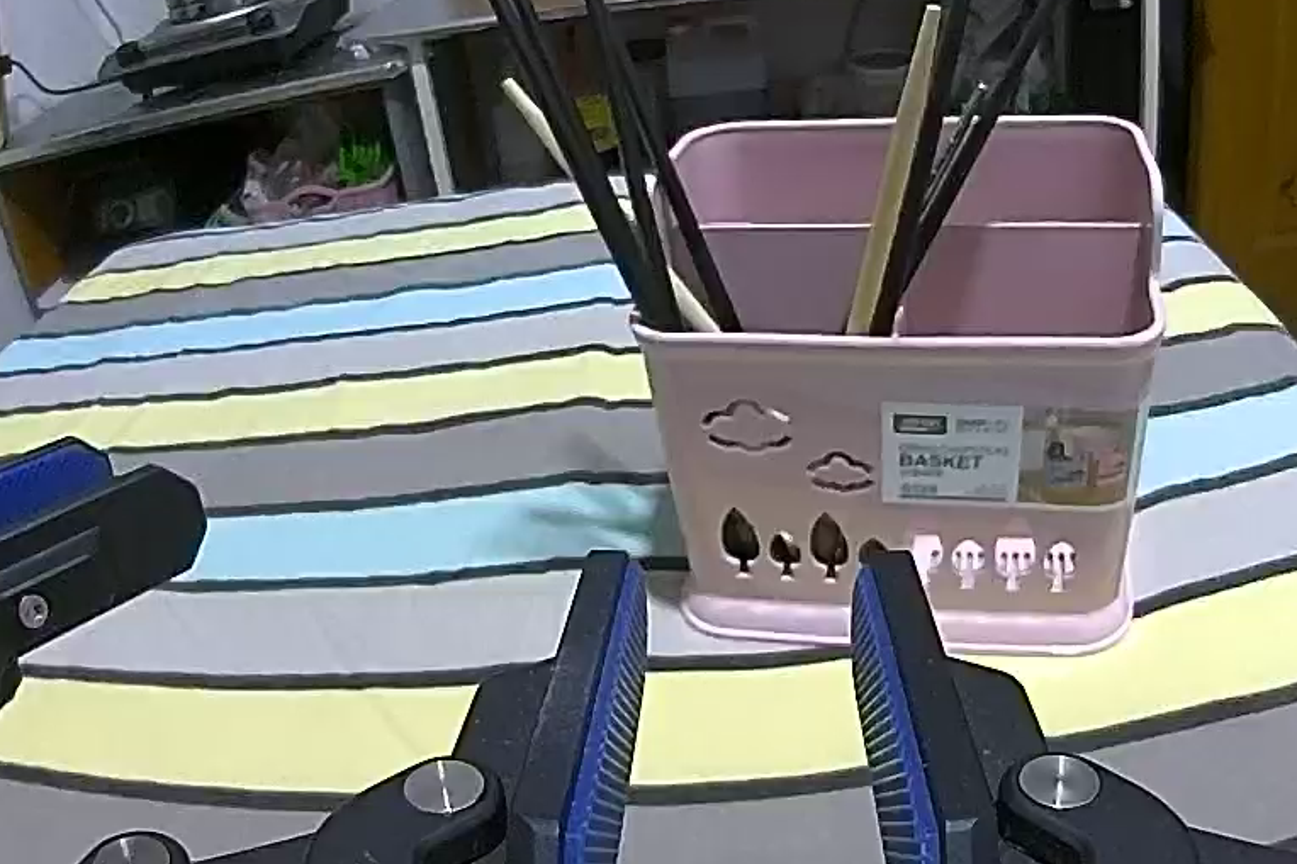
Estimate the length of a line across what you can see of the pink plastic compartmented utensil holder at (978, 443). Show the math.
Physical size ~ 13.7 cm
Edges: (651, 384), (1150, 384)
Size in the image = 1150 - 651 = 499 px
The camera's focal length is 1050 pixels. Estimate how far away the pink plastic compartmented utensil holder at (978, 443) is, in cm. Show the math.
Depth = focal length * physical size / size in the image = 1050 * 13.7 / 499 = 28.8 cm
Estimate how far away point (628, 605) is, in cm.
11.0
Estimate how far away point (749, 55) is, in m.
1.651
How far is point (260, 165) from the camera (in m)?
1.399
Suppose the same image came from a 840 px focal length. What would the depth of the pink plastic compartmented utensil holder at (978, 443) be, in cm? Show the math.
Depth = focal length * physical size / size in the image = 840 * 13.7 / 499 = 23.1 cm
